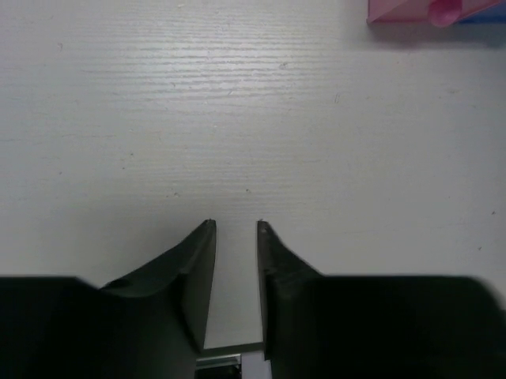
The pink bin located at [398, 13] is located 19 cm from the end effector's fingertips.
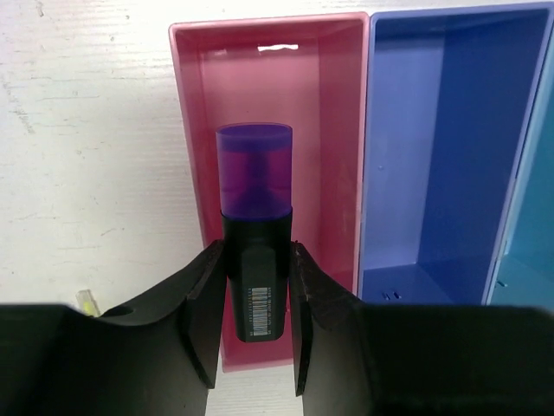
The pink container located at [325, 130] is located 9 cm from the end effector's fingertips.
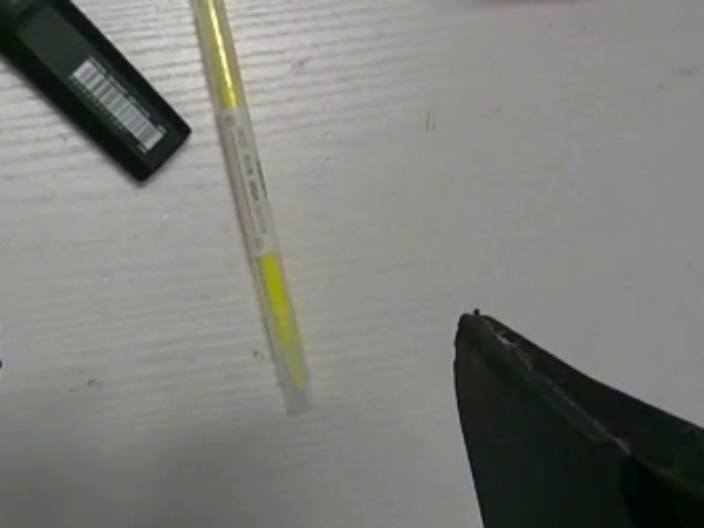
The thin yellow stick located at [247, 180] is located 12 cm from the end effector's fingertips.
